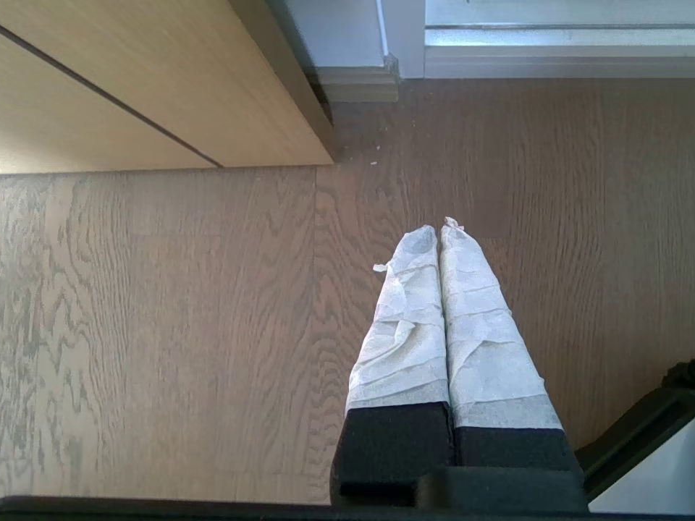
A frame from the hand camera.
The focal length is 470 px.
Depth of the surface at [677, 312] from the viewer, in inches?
22.9in

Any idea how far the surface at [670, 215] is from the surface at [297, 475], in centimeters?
60.7cm

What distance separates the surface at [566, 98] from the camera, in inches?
24.3in

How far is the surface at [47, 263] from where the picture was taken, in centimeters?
69.8cm

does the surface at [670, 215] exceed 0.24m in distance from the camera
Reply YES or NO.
YES

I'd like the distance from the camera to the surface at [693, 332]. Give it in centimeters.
57.7cm

